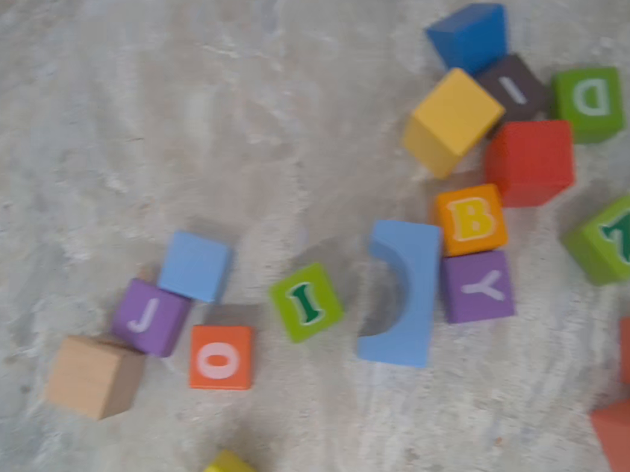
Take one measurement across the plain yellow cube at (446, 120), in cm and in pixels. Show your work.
Actual size ~ 3.1 cm
Edges: (423, 100), (474, 146)
Apparent size = sqrt((474 - 423)**2 + (146 - 100)**2) = 69 px
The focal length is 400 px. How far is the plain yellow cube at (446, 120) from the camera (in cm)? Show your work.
Depth = focal length * actual size / apparent size = 400 * 3.1 / 69 = 18.0 cm
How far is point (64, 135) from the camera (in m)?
0.239
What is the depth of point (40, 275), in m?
0.230
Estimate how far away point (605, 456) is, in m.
0.195
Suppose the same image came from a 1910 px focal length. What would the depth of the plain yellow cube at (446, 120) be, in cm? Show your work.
Depth = focal length * actual size / apparent size = 1910 * 3.1 / 69 = 85.8 cm
